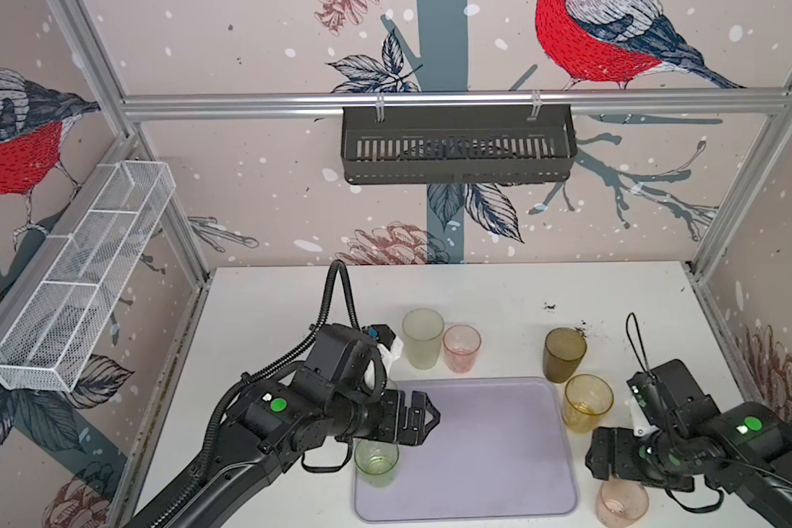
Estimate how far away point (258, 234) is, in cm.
120.0
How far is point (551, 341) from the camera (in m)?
0.987
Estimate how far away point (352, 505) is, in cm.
87.1
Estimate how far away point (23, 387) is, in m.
0.665
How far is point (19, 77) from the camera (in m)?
0.743
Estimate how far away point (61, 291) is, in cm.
76.4
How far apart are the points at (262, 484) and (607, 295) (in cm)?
93.1
